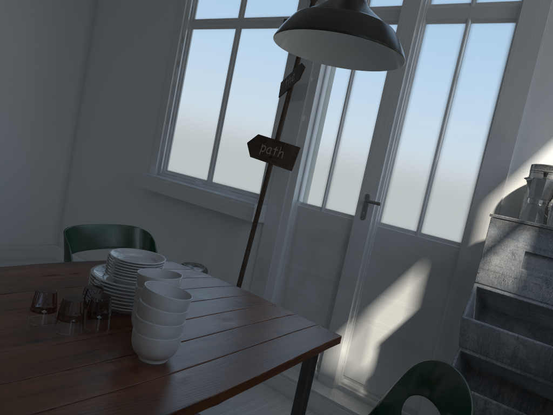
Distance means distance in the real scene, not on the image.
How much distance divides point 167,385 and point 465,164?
2280 millimetres

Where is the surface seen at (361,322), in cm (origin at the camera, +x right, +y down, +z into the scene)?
(57, 72, 321)

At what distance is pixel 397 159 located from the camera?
123 inches

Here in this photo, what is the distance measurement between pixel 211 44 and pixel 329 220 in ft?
6.51

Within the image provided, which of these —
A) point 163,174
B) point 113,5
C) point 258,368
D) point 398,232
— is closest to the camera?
point 258,368

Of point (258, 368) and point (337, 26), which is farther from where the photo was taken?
point (337, 26)

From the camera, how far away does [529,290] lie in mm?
2003

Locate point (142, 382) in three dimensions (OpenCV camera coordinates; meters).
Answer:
(-0.35, 0.43, 1.24)

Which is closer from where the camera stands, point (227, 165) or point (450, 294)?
point (450, 294)

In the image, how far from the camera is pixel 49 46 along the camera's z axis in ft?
16.3

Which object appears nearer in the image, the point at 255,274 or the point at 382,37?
the point at 382,37

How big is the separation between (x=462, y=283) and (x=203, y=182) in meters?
2.31

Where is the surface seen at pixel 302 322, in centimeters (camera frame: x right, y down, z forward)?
(11, 44, 199)

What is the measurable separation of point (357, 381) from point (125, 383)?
231cm

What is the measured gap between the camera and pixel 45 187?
5.26 meters

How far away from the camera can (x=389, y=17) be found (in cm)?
318

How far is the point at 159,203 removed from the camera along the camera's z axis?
14.6ft

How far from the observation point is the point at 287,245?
3610 millimetres

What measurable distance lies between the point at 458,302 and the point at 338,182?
3.73 feet

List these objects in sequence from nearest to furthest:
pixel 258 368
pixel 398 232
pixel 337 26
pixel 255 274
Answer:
pixel 258 368
pixel 337 26
pixel 398 232
pixel 255 274

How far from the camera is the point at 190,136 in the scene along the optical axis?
4.32 metres

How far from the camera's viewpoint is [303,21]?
2.09 meters

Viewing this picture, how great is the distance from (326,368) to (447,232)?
1.24 m
